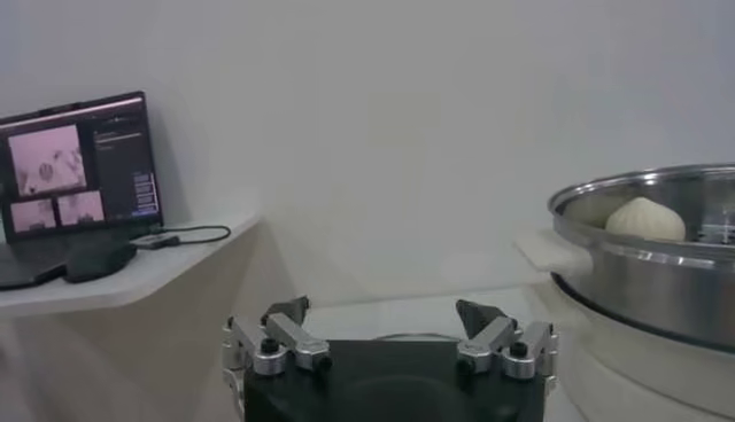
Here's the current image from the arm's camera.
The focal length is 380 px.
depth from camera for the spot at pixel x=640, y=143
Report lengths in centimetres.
62.1cm
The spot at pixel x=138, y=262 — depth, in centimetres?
50.5cm
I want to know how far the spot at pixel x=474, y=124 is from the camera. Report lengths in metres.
0.651m
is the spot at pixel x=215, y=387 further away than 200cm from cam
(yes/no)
No
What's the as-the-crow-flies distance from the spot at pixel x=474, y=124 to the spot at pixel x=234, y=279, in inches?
21.9in
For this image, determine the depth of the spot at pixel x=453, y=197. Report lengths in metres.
0.680m
